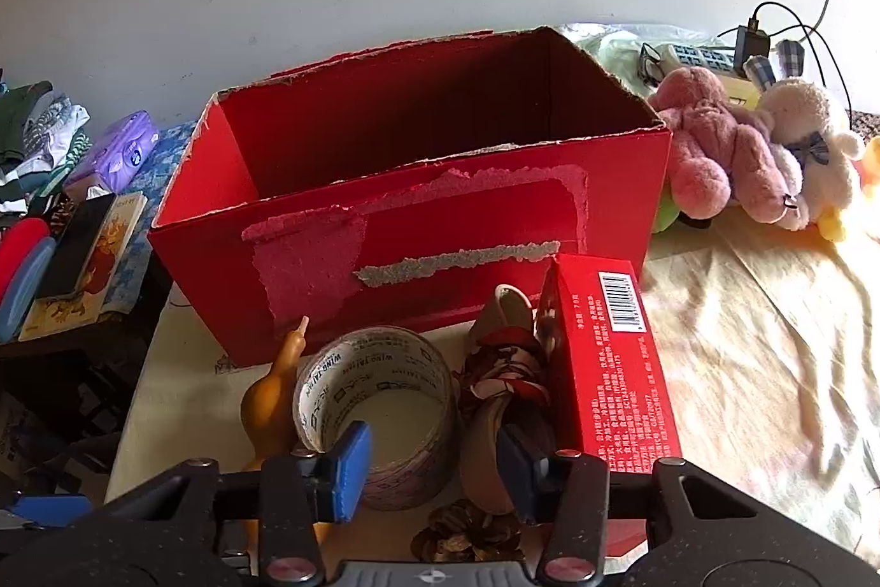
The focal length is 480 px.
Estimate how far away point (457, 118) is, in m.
0.39
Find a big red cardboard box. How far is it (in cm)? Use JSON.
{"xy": [390, 184], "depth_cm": 21.6}
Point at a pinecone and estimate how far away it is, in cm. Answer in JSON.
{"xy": [460, 532], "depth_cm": 19.2}
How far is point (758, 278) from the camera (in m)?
0.30
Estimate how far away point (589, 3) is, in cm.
61.9
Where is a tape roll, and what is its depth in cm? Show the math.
Location: (386, 377)
Opposite edges: (321, 350), (451, 474)
Size in pixels = √((451 - 321)² + (474 - 350)²) = 180 px
True size ≈ 9.1 cm
Distance from the camera = focal length · true size / size in pixels = 480 · 9.1 / 180 = 24.3 cm
